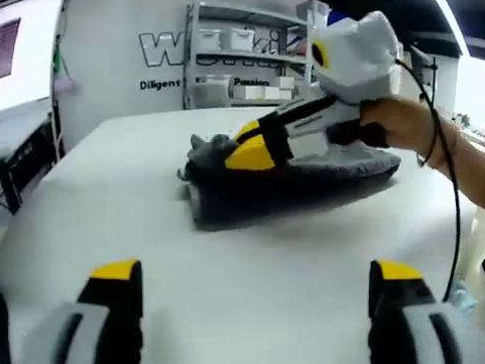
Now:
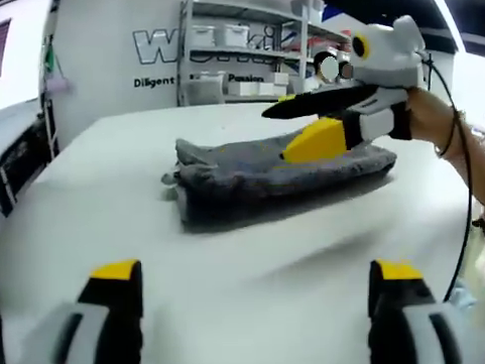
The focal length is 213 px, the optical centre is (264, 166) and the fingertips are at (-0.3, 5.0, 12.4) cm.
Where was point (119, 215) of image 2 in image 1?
[128, 214]
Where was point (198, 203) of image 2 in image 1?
[210, 202]
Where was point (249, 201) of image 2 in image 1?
[260, 200]
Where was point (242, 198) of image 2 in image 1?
[253, 197]
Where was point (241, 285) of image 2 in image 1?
[245, 285]
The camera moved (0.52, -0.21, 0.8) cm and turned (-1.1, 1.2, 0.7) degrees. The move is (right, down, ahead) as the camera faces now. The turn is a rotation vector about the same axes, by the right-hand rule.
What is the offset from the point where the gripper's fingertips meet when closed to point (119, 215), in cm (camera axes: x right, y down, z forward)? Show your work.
In image 1: (128, 214)
Lens distortion: too large to triangulate
Depth by eye ≈ 20.4 cm
Right of the camera ≈ -17.2 cm
Down from the camera ≈ 5.7 cm
Offset = (right, down, depth) - fingertips = (-17.2, 5.7, 20.4) - (-0.3, 5.0, 12.4) = (-16.9, 0.7, 8.0) cm
Is that point where the fingertips would close? no
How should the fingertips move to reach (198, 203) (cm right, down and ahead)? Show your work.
In image 1: (210, 202)
Lens distortion: small
With the camera's turn undone = (210, 202) rotated by (1.1, -1.2, -0.7) degrees = (206, 199)
Shift in x = 206 - 198 = 8 px, too small to triangulate
Depth by eye ≈ 20.0 cm
Right of the camera ≈ -6.6 cm
Down from the camera ≈ 3.6 cm
Offset = (right, down, depth) - fingertips = (-6.6, 3.6, 20.0) - (-0.3, 5.0, 12.4) = (-6.3, -1.4, 7.6) cm
Is that point where the fingertips would close? no
